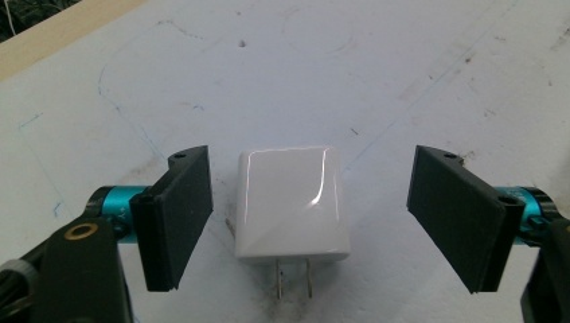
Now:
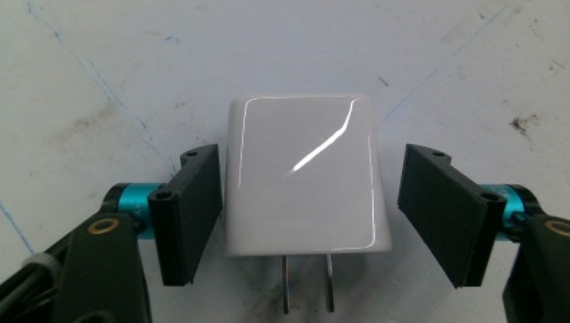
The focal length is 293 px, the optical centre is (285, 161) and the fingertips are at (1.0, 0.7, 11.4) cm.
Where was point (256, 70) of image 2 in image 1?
[258, 128]
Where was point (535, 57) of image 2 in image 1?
[473, 107]
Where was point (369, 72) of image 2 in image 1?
[343, 125]
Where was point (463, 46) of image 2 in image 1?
[415, 101]
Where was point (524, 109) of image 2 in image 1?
[464, 147]
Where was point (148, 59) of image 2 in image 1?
[181, 123]
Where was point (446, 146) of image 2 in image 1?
[403, 178]
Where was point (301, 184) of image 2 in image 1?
[287, 209]
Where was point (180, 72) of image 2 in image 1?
[204, 131]
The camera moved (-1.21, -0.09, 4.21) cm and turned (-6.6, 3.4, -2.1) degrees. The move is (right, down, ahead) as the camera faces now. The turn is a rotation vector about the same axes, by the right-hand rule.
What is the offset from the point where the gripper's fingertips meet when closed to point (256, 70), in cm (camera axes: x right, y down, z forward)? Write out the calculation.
Match in image 1: (258, 128)
Lens distortion: small
Without the rotation = (258, 128) rotated by (6.6, -3.4, 2.1) degrees = (241, 92)
Disparity in y = 92 - 70 = 22 px
Pixels from centre = 92 - 161 = -69 px
Depth = (focal length * move down - pixels from centre * move ahead) / disparity = (293 * (-0.09) - (-69) * 4.21) / 22 = (-26.37 - (-290.49)) / 22 = 264.12 / 22 = 12.0 cm
Right of the camera = (x - centre x) * depth / focal length = (256 - 285) * 12.0 / 293 = -1.2 cm
Down from the camera = (y - centre y) * depth / focal length = (70 - 161) * 12.0 / 293 = -3.7 cm
Offset = (right, down, depth) - fingertips = (-1.2, -3.7, 12.0) - (1.0, 0.7, 11.4) = (-2.2, -4.4, 0.6) cm
Would closing now pinch that exact spot? no
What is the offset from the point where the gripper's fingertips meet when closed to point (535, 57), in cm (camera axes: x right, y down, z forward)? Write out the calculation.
Match in image 1: (473, 107)
Lens distortion: small
Without the rotation = (473, 107) rotated by (6.6, -3.4, 2.1) degrees = (456, 80)
Disparity in x = 456 - 535 = -79 px
Pixels from centre = 456 - 285 = 171 px
Depth = (focal length * move right - pixels from centre * move ahead) / disparity = (293 * (-1.21) - 171 * 4.21) / (-79) = (-354.53 - 719.91) / (-79) = -1074.44 / (-79) = 13.6 cm
Right of the camera = (x - centre x) * depth / focal length = (535 - 285) * 13.6 / 293 = 11.6 cm
Down from the camera = (y - centre y) * depth / focal length = (57 - 161) * 13.6 / 293 = -4.8 cm
Offset = (right, down, depth) - fingertips = (11.6, -4.8, 13.6) - (1.0, 0.7, 11.4) = (10.6, -5.5, 2.2) cm
Would closing now pinch that exact spot? no
